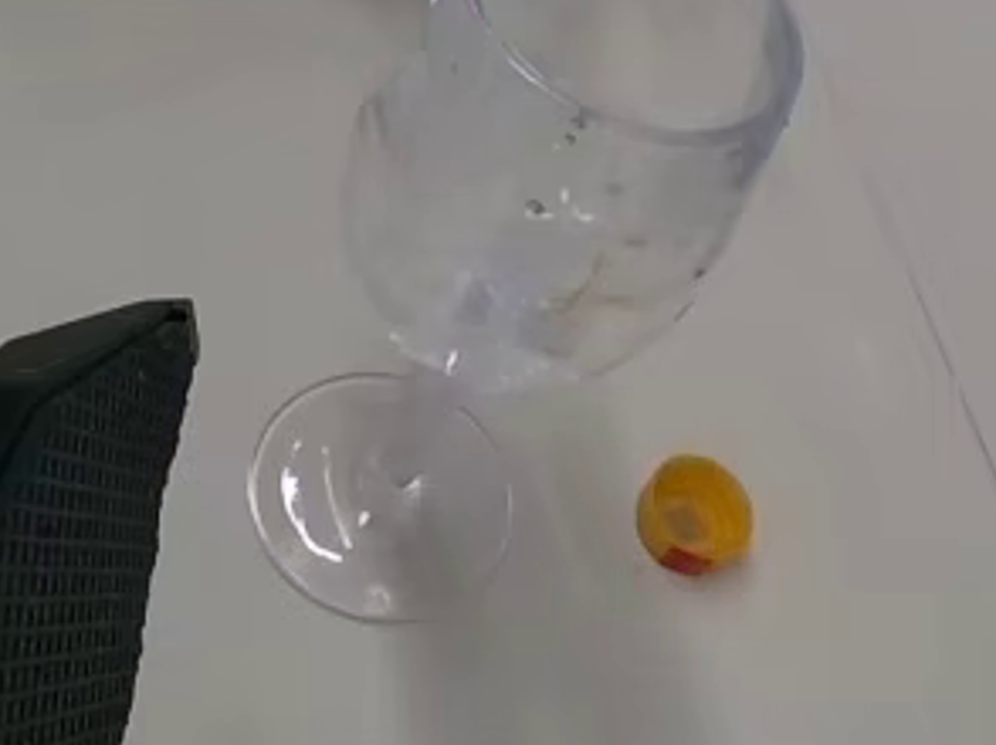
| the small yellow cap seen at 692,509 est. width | 0.032 m |
